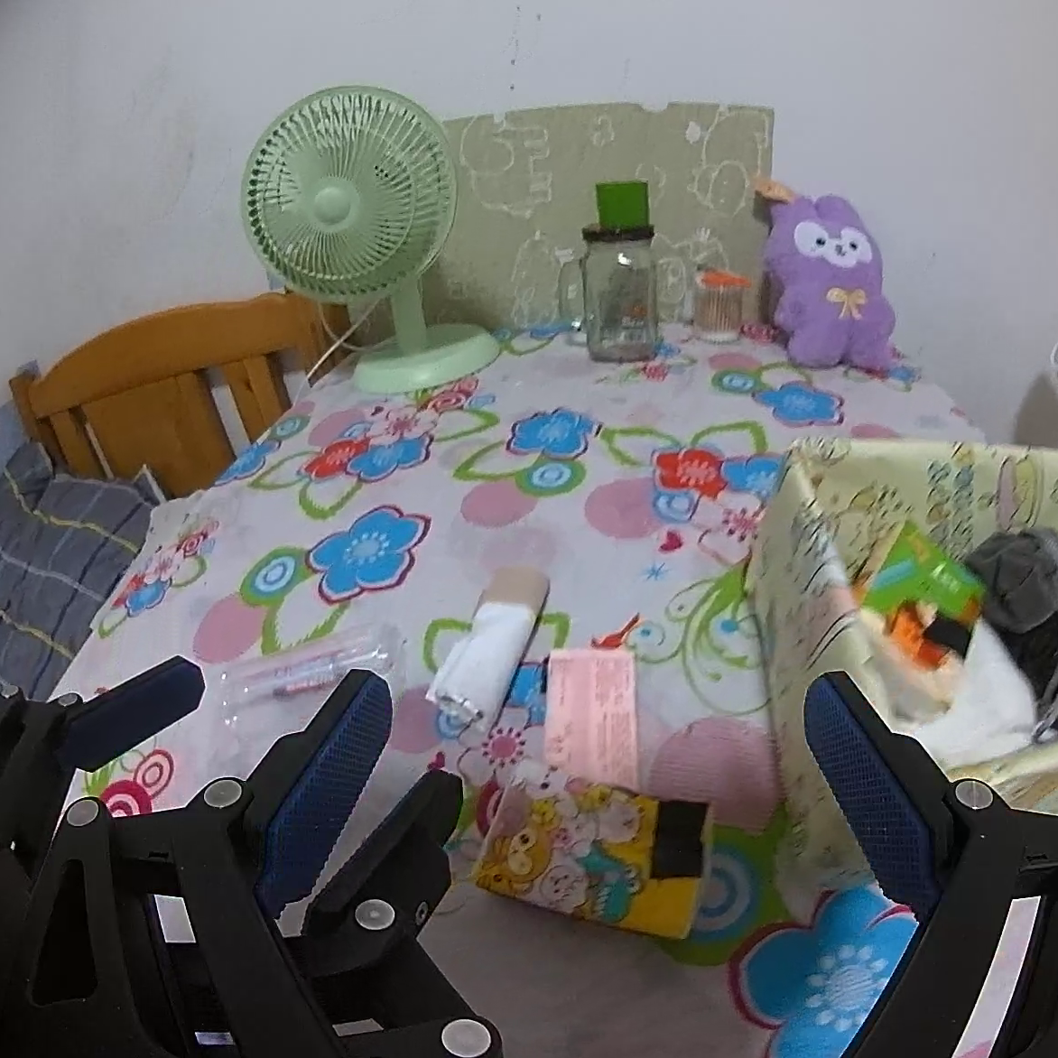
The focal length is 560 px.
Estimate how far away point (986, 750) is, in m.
0.164
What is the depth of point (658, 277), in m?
0.629
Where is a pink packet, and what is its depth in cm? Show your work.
Location: (593, 710)
Endpoints: (544, 723), (637, 718)
Size in pixels = √((637 - 544)² + (723 - 718)²) = 93 px
True size ≈ 3.9 cm
Depth = focal length · true size / size in pixels = 560 · 3.9 / 93 = 23.5 cm
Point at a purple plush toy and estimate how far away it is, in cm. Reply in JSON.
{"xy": [832, 286], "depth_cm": 49.5}
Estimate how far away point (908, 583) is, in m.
0.196
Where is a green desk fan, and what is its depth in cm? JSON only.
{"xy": [358, 214], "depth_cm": 38.9}
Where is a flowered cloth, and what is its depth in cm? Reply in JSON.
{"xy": [440, 557], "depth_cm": 32.5}
